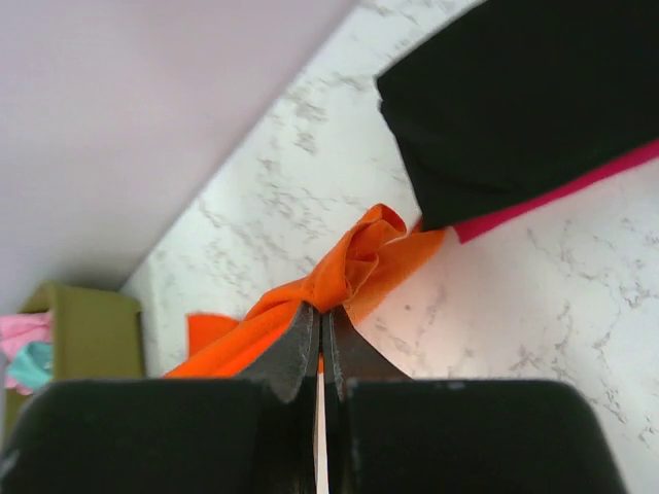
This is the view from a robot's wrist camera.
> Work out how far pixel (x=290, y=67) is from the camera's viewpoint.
Somewhere near 59.9 centimetres.
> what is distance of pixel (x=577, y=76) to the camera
Approximately 30.4 centimetres.
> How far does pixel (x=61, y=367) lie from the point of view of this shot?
64.1 centimetres, roughly.
